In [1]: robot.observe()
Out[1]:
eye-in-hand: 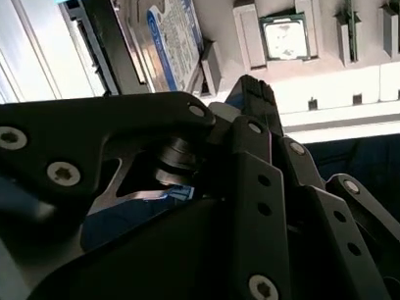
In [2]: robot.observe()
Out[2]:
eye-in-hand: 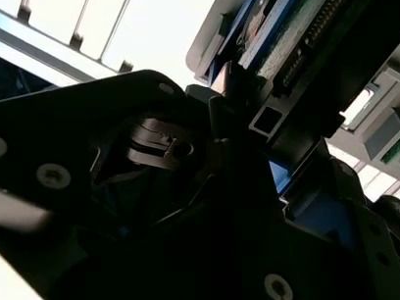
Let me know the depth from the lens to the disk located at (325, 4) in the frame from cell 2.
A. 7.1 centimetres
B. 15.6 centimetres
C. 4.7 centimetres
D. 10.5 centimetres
D. 10.5 centimetres
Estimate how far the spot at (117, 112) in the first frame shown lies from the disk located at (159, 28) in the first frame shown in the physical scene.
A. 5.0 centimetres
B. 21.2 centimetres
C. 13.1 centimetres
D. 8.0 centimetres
C. 13.1 centimetres
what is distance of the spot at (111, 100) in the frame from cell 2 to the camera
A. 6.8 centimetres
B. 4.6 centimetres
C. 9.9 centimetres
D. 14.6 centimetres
C. 9.9 centimetres
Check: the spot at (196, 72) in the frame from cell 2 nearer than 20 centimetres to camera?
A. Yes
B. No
B. No
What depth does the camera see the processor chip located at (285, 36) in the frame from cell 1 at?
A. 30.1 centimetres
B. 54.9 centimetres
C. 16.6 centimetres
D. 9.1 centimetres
A. 30.1 centimetres
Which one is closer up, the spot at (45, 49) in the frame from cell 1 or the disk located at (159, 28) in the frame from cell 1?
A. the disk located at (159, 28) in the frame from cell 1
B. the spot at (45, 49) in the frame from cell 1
A. the disk located at (159, 28) in the frame from cell 1
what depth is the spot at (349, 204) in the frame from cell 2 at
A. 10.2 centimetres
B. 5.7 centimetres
A. 10.2 centimetres
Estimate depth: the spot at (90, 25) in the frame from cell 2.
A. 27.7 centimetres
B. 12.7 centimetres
A. 27.7 centimetres
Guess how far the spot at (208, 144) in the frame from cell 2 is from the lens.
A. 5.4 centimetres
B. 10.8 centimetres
B. 10.8 centimetres
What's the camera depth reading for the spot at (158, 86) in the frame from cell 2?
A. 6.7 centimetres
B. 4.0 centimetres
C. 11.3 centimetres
C. 11.3 centimetres
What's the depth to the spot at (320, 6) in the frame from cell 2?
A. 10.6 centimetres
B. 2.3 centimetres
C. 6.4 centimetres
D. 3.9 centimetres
A. 10.6 centimetres
